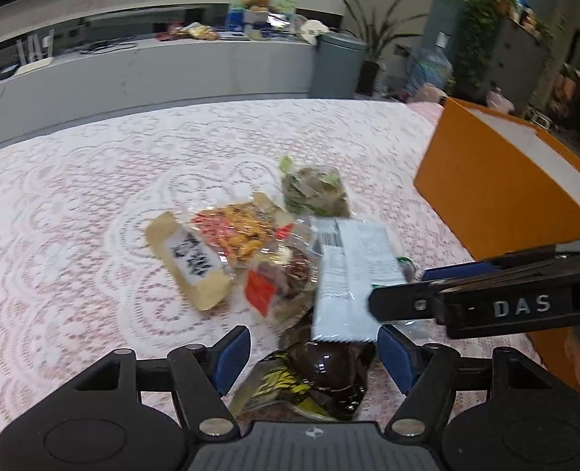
Query: Am I right that the spot at pixel (466, 259) is closer to the camera than the spot at pixel (476, 75), or not?
Result: Yes
Query: Am I right that the spot at pixel (170, 111) is closer to the camera than the spot at pixel (274, 172), or not?
Result: No
Query: Am I right that the spot at pixel (172, 447) is closer to the camera than the spot at pixel (551, 285), or not?
Result: Yes
Query: What's the distance from my viewpoint to the spot at pixel (160, 309) in metres?
Result: 0.206 m
Query: What is the Euclidean distance between the spot at pixel (466, 259) and the spot at pixel (476, 75) in metres?
Result: 2.729 m
